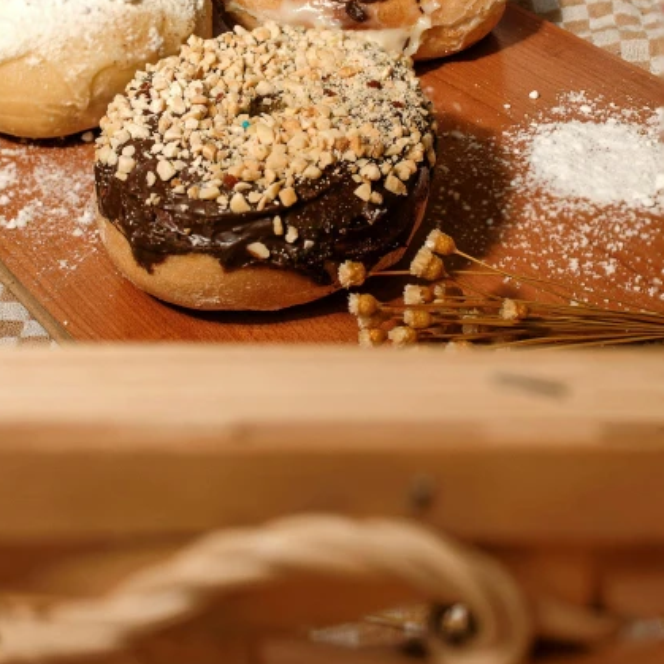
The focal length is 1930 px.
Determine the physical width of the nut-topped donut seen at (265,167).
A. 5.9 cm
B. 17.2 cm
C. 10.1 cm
C. 10.1 cm
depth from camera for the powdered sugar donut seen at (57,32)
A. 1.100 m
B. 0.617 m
B. 0.617 m
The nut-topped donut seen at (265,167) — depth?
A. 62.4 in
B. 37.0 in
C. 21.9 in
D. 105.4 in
C. 21.9 in
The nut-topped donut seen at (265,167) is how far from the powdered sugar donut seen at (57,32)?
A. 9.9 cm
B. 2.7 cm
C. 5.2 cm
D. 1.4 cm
A. 9.9 cm
